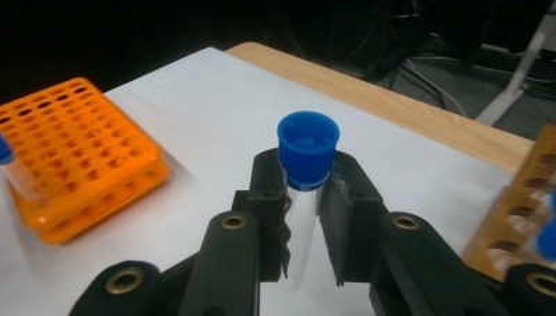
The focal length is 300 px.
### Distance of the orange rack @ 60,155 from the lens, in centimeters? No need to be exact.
From the lens, the orange rack @ 60,155 is about 30 cm away.

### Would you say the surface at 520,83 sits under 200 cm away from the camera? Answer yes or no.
yes

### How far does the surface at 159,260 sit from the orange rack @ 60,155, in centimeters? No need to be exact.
Taking depth into account, the orange rack @ 60,155 and the surface at 159,260 are 15 cm apart.

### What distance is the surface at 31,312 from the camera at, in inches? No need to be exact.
The camera is separated from the surface at 31,312 by 9 in.

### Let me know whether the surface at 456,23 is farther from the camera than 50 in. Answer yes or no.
yes

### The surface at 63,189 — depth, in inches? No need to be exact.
The distance from the camera to the surface at 63,189 is 11 in.

